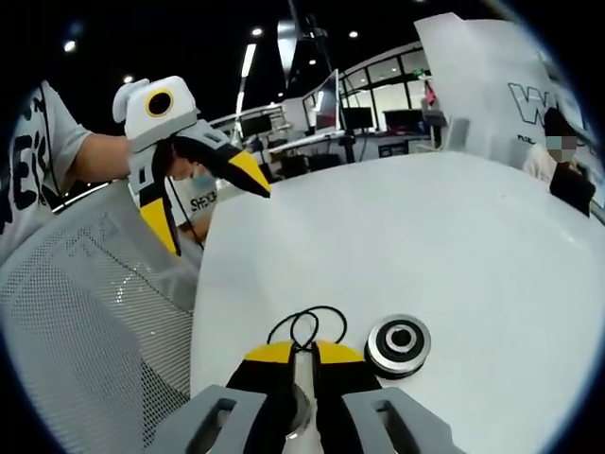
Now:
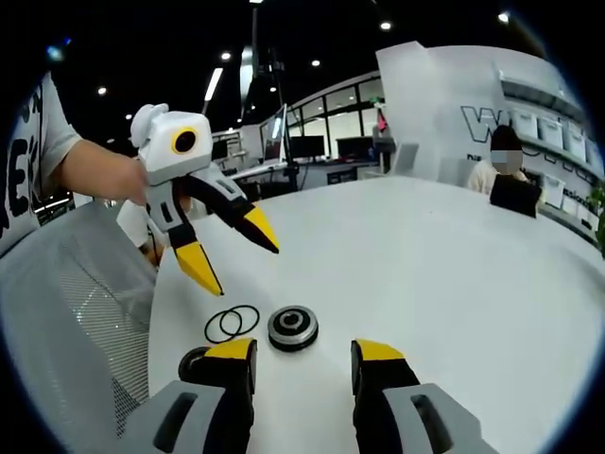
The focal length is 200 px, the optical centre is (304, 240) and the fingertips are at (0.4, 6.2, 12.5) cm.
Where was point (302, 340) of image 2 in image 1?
[412, 369]
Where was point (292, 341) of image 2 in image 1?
[399, 370]
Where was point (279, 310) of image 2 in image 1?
[385, 322]
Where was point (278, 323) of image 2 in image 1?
[383, 342]
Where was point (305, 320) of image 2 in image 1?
[419, 339]
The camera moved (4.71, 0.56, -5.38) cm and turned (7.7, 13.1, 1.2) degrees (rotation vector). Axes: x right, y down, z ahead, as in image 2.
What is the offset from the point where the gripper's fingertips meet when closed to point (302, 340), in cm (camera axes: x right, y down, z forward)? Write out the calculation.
In image 1: (412, 369)
Lens distortion: too large to triangulate
Depth ~ 14.1 cm
Right of the camera ~ -0.1 cm
Down from the camera ~ 7.8 cm
From the fingertips = (right, down, depth) - fingertips = (-0.1, 7.8, 14.1) - (0.4, 6.2, 12.5) = (-0.5, 1.6, 1.6) cm
If I closed now, would that point be between the fingertips? no
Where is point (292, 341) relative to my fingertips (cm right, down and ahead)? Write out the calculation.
In image 1: (399, 370)
Lens distortion: too large to triangulate
Depth ~ 14.1 cm
Right of the camera ~ -0.9 cm
Down from the camera ~ 7.9 cm
From the fingertips = (right, down, depth) - fingertips = (-0.9, 7.9, 14.1) - (0.4, 6.2, 12.5) = (-1.3, 1.7, 1.6) cm
If I closed now, would that point be between the fingertips? no
